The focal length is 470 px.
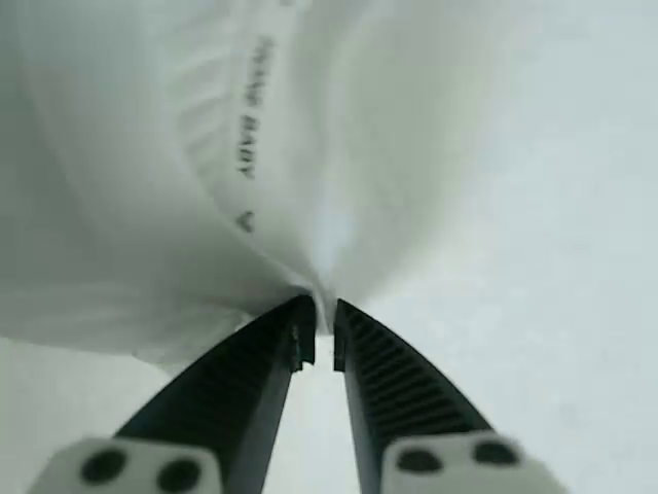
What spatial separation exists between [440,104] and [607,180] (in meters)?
0.044

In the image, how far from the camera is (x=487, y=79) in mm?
108

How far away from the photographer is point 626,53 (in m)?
0.102

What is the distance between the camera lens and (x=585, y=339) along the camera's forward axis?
133 mm

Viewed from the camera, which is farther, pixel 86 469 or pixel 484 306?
pixel 484 306

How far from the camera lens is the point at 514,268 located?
0.124 metres

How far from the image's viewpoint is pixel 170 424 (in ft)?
0.282

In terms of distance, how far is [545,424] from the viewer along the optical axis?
146 mm

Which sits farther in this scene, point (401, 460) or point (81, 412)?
point (81, 412)

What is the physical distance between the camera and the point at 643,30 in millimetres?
100

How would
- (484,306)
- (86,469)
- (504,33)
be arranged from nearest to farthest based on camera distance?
(86,469)
(504,33)
(484,306)

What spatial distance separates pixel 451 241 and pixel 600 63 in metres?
0.052

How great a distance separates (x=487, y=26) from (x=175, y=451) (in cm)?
10.5

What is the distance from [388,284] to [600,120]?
0.065 metres

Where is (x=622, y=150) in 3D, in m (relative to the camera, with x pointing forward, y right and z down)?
(0.111, 0.071, -0.021)

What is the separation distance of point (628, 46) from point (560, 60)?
15 millimetres

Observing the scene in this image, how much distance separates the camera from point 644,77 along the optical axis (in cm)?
10.4

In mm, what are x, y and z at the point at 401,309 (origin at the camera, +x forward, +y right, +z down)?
(132, 22, 19)

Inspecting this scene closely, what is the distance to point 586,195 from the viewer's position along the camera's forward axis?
0.379 ft

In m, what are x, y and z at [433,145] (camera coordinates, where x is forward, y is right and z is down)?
(0.118, 0.028, -0.024)

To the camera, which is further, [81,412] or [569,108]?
[81,412]

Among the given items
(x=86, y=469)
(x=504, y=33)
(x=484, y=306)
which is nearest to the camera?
(x=86, y=469)

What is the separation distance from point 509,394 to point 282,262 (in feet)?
0.261
